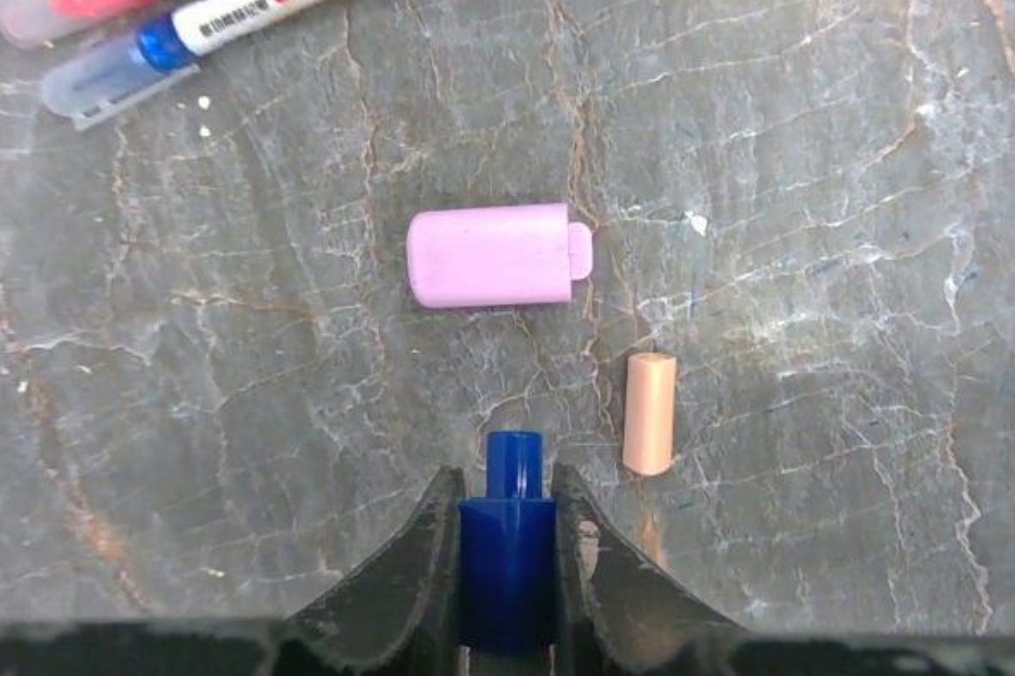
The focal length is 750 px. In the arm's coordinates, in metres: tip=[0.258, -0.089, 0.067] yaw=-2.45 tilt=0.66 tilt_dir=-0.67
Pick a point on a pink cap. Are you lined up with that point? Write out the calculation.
Pink cap: at (496, 257)
Spot straight below the gripper: (545, 408)
Error right in the picture ≈ -0.010 m
Error up in the picture ≈ 0.042 m
Picture right, in the arm's axes = (cos(yaw), sin(yaw)) = (cos(-2.45), sin(-2.45)) = (-0.770, -0.638)
Picture up, in the arm's axes = (-sin(yaw), cos(yaw)) = (0.638, -0.770)
Move = error right × picture right + error up × picture up = -0.010 × (-0.770, -0.638) + 0.042 × (0.638, -0.770) = (0.034, -0.026) m
Goal = tip + move = (0.258, -0.089) + (0.034, -0.026) = (0.292, -0.115) m
Distance to move = √(0.034² + (-0.026)²) = 0.043 m
Lined up (within 0.02 m)? 0.043 ≥ 0.02, so no
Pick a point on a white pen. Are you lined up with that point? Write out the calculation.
White pen: at (126, 69)
Spot straight below the gripper: (545, 408)
Error right in the picture ≈ -0.106 m
Error up in the picture ≈ 0.089 m
Picture right, in the arm's axes = (cos(yaw), sin(yaw)) = (cos(-2.45), sin(-2.45)) = (-0.770, -0.638)
Picture up, in the arm's axes = (-sin(yaw), cos(yaw)) = (0.638, -0.770)
Move = error right × picture right + error up × picture up = -0.106 × (-0.770, -0.638) + 0.089 × (0.638, -0.770) = (0.138, -0.001) m
Goal = tip + move = (0.258, -0.089) + (0.138, -0.001) = (0.396, -0.090) m
Distance to move = √(0.138² + (-0.001)²) = 0.138 m
Lined up (within 0.02 m)? 0.138 ≥ 0.02, so no
